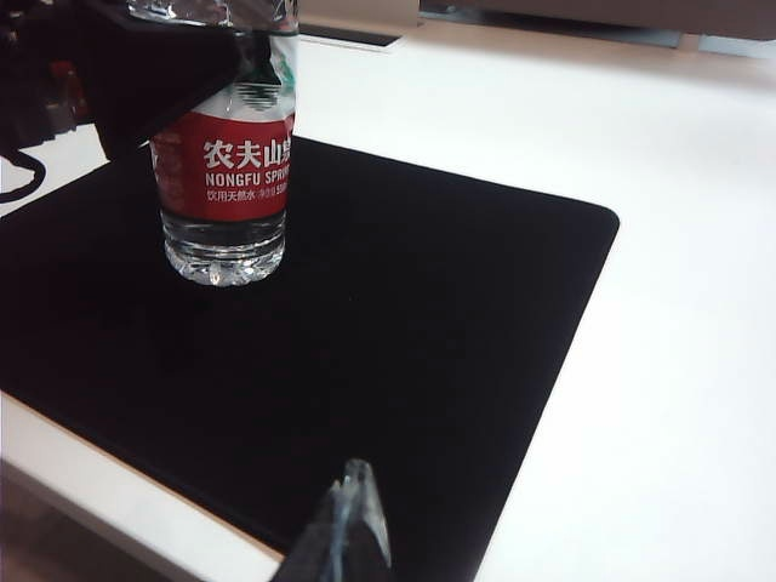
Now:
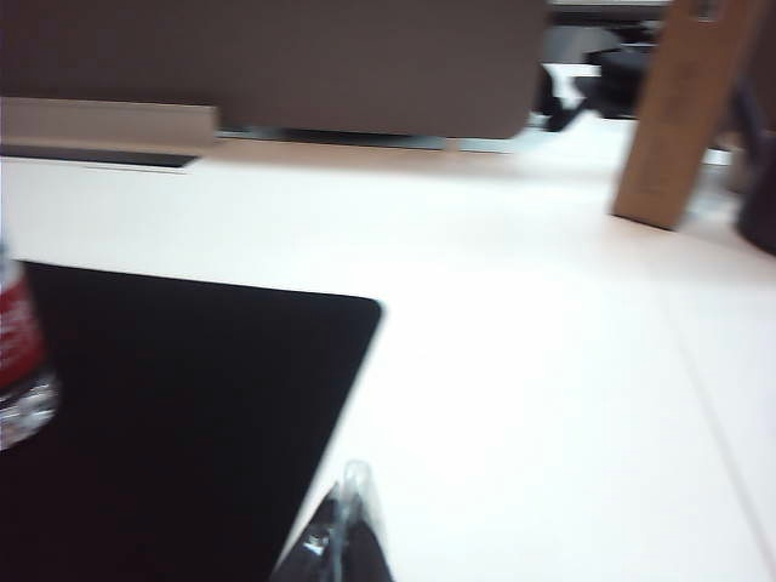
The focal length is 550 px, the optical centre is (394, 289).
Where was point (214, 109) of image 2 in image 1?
out of view
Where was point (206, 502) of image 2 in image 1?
[433, 380]
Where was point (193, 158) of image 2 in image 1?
[396, 38]
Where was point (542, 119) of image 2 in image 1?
out of view
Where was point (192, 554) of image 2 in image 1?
[422, 426]
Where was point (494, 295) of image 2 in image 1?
[747, 220]
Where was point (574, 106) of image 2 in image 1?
out of view
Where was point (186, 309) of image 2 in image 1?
[399, 189]
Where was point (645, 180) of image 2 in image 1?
out of view
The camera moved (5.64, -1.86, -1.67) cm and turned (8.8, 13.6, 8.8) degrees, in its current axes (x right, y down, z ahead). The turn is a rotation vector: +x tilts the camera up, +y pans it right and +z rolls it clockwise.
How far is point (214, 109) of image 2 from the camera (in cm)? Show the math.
Same point in image 1: out of view, so can't triangulate
Depth ≈ 72.9 cm
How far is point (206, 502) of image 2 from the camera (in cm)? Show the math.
Same point in image 1: (433, 380)
Lens distortion: small
Without the rotation = (433, 380) rotated by (-8.8, -13.6, -8.8) degrees = (322, 474)
Parallax in x = 322 − 206 = 116 px
Pixels from centre = 322 − 394 = -72 px
Depth = (focal length × move right − pixels from centre × move ahead) ÷ parallax = (550 × 5.64 − (-72) × (-1.67)) ÷ 116 = (3102 − 120.24) ÷ 116 = 2981.76 ÷ 116 = 25.7 cm
